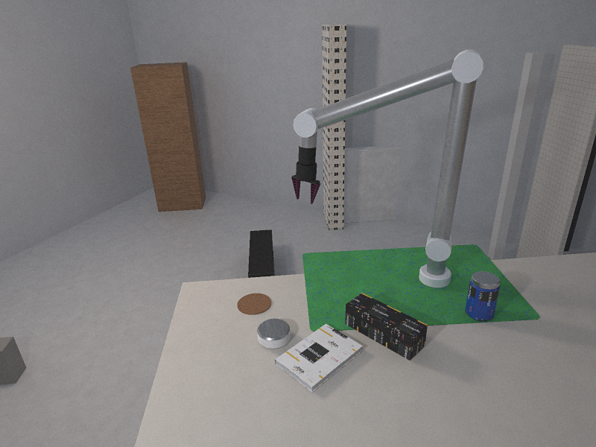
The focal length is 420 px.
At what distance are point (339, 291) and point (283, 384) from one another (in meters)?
0.388

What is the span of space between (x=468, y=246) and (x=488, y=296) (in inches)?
17.33

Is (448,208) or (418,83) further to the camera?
(448,208)

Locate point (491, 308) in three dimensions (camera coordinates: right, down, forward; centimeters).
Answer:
(51.1, 22.6, 111.7)

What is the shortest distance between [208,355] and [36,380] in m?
1.594

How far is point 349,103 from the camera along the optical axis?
1162mm

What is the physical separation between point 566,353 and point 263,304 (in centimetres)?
78.7

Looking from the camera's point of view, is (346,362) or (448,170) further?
(448,170)

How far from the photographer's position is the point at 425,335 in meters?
1.041

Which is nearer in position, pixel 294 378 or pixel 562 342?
pixel 294 378

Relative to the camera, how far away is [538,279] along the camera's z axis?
131.4 cm

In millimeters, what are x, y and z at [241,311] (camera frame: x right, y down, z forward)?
(-164, 252, 1214)

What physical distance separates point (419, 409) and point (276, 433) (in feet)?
0.997

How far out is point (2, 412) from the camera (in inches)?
77.07

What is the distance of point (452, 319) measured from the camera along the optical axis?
1.152 meters

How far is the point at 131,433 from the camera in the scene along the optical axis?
183.1cm

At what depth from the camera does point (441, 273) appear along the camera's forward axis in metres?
1.282

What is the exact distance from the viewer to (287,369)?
99.4cm

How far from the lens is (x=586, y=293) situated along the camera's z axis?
48.82 inches

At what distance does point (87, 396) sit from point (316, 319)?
1.473m

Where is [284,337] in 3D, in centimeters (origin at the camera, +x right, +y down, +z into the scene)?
(-3.3, 28.8, 106.9)
